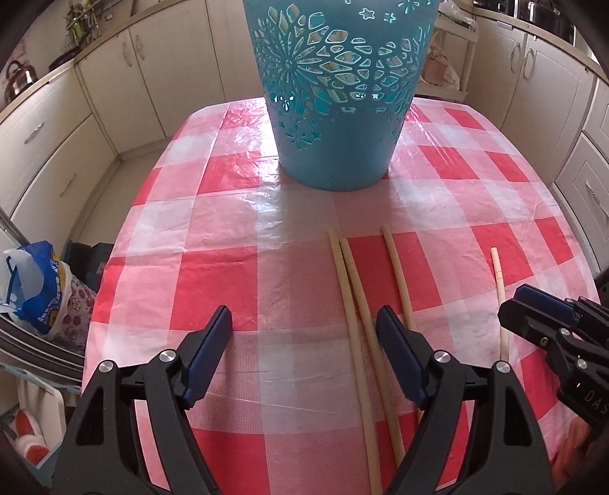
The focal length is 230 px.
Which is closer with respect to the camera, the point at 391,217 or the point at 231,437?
the point at 231,437

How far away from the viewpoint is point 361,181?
17.3 cm

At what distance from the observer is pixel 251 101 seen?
28.9 cm

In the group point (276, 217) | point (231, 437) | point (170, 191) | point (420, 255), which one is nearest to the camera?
point (231, 437)

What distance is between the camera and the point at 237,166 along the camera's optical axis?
7.94 inches

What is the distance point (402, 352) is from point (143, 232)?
7.85 inches

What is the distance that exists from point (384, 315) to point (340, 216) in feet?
0.265

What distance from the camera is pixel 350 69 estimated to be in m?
0.092

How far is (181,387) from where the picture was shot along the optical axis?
0.061 meters

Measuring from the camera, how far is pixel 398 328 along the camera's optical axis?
93 millimetres

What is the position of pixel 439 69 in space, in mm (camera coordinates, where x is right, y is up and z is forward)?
(542, 706, 603)

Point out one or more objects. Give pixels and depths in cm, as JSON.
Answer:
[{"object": "teal cut-out basket", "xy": [338, 91], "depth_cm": 10.6}]

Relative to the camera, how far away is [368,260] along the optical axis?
14.4cm

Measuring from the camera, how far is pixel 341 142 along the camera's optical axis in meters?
0.139

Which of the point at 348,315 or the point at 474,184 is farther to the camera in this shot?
the point at 474,184

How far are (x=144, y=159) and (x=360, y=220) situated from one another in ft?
4.348

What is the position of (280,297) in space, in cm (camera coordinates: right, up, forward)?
(-1.3, -2.9, 13.3)
